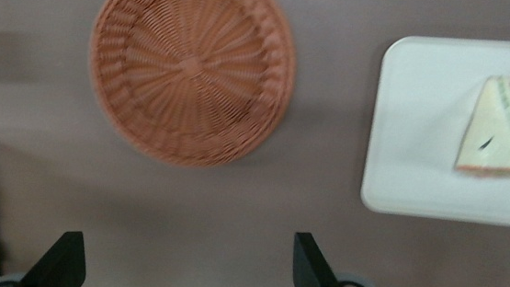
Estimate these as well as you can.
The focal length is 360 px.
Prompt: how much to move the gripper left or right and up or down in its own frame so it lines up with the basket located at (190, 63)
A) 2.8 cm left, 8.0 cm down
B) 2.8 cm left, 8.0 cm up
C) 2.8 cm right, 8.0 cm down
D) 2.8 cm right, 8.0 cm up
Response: B) 2.8 cm left, 8.0 cm up

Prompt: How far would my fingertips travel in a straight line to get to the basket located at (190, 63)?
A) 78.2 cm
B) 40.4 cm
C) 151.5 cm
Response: B) 40.4 cm

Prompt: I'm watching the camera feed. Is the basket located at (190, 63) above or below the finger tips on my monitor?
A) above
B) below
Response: A) above

